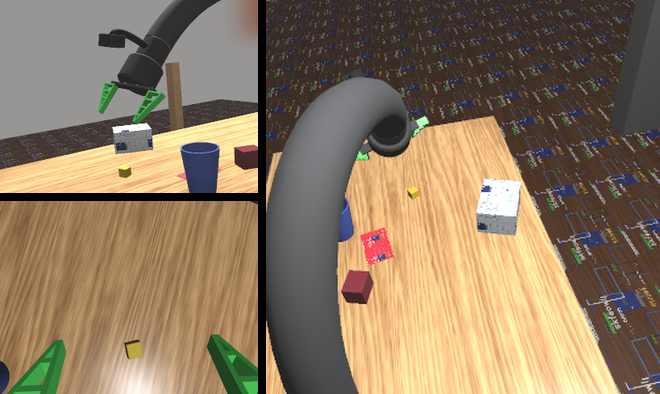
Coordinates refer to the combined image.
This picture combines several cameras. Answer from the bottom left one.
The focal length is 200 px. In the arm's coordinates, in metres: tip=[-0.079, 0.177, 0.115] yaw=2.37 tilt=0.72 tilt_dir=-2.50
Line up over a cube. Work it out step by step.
Cube: pixel (133, 349)
Where the gripper would land, going straight down: (116, 328)
Error right in the image: about 0.019 m
Error up in the image: about -0.026 m
Image right, in the arm's axes = (cos(yaw), sin(yaw)) = (cos(2.37), sin(2.37)) = (-0.717, 0.697)
Image up, in the arm's axes = (-sin(yaw), cos(yaw)) = (-0.697, -0.717)
Move = error right * image right + error up * image up = 0.019 * (-0.717, 0.697) + (-0.026) * (-0.697, -0.717) = (0.004, 0.032) m
New position = tip + move = (-0.079, 0.177) + (0.004, 0.032) = (-0.075, 0.209) m
Distance to move = sqrt(0.004^2 + 0.032^2) = 0.032 m
Already lined up (within 0.02 m)? 0.032 >= 0.02, so no
